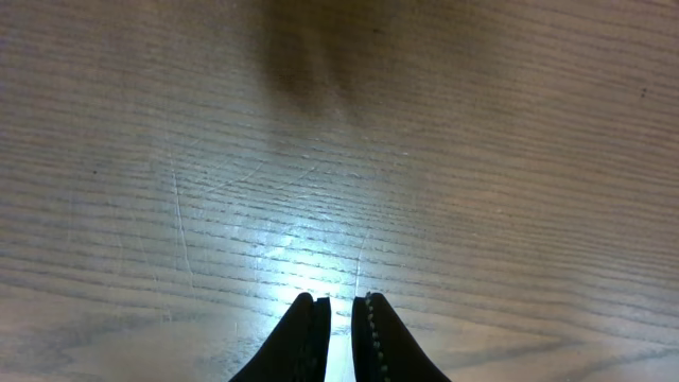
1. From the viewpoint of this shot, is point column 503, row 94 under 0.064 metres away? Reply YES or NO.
NO.
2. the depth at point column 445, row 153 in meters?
It's roughly 0.16 metres from the lens.
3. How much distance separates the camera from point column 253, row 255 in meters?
Approximately 0.17 metres.
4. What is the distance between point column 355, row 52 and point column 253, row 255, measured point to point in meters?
Looks like 0.10 metres.
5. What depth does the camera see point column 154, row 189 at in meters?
Its depth is about 0.15 metres.
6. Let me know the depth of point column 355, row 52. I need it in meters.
The camera is 0.14 metres from point column 355, row 52.
